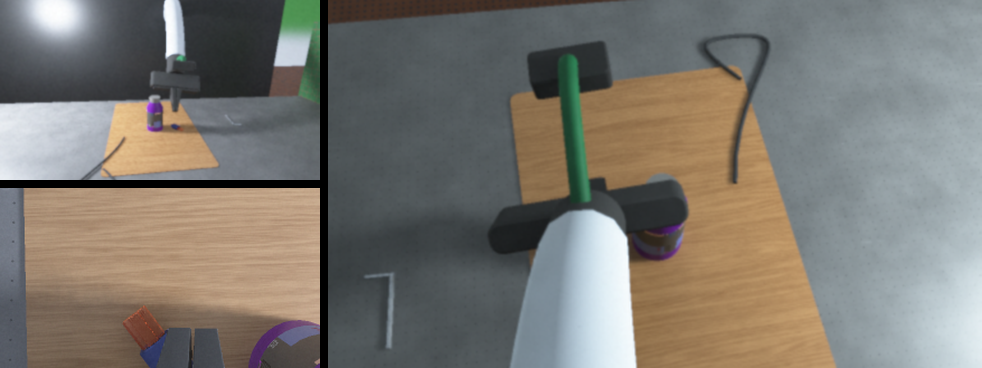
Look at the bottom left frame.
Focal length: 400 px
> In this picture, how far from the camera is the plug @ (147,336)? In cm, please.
18
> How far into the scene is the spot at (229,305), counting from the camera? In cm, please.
19
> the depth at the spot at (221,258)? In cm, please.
19
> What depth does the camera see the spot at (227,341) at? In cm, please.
19
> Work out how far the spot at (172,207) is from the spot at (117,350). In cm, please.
7
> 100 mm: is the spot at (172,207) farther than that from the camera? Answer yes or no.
yes
